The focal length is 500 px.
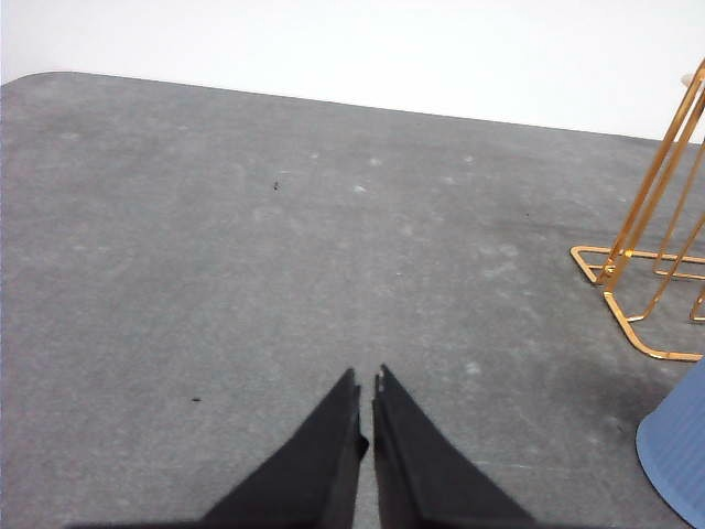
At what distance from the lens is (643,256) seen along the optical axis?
0.423 metres

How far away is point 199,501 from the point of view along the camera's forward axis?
0.677 ft

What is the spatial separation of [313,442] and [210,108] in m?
0.599

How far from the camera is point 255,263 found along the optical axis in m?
0.352

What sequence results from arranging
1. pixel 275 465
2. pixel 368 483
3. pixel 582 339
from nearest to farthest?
1. pixel 275 465
2. pixel 368 483
3. pixel 582 339

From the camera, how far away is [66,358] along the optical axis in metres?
0.261

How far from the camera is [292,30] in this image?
2.136ft

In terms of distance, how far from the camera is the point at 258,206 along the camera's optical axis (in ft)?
1.383

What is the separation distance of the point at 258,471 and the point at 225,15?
68.4 centimetres

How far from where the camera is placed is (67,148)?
47.5 centimetres

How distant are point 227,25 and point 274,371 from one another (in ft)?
1.780

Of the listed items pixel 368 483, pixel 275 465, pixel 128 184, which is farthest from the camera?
pixel 128 184

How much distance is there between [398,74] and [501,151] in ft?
0.610

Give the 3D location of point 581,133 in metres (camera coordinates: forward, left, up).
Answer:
(0.707, -0.301, 0.182)

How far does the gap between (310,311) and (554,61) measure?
540 mm

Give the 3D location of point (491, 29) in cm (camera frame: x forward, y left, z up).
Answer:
(64.7, -16.1, 30.1)

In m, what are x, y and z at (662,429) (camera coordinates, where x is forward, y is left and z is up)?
(0.241, -0.141, -0.079)

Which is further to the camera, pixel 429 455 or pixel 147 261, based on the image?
pixel 147 261

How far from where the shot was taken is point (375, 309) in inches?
12.83

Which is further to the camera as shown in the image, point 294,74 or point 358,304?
point 294,74

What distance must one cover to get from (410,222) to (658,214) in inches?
10.35

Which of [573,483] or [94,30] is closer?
[573,483]

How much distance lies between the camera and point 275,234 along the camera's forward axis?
0.388m
